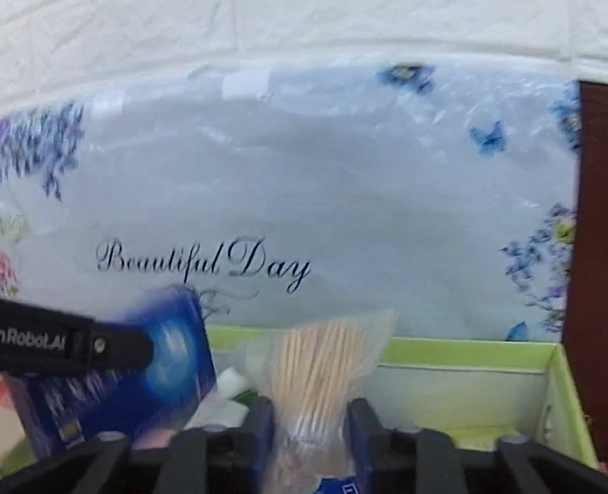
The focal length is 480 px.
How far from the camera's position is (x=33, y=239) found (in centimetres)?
36.2

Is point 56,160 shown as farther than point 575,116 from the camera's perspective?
Yes

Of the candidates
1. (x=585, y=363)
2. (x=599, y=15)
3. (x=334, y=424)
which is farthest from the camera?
(x=585, y=363)

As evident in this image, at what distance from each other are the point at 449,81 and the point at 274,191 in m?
0.119

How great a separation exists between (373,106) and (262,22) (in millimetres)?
94

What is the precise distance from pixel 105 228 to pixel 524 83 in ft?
0.961

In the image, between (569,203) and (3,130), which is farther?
(3,130)

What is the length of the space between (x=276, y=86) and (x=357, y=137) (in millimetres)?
56

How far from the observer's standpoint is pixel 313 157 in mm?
269

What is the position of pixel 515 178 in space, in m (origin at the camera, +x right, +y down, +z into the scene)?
(0.113, -0.038, 0.237)

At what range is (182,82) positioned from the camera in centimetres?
28.9

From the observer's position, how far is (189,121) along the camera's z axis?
28.6 cm

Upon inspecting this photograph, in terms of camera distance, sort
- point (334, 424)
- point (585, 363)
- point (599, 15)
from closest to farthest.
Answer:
point (334, 424)
point (599, 15)
point (585, 363)

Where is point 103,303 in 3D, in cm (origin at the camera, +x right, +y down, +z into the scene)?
(-16.2, 4.3, 36.0)

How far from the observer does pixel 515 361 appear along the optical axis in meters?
0.256

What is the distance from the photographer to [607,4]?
8.14 inches

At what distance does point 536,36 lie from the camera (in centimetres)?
22.9

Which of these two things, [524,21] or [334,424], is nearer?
[334,424]

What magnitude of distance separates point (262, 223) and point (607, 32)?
0.788ft

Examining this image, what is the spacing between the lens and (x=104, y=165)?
316mm

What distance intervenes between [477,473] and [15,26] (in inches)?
17.92

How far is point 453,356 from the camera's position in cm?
26.5

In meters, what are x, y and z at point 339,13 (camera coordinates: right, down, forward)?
(0.020, -0.140, 0.261)
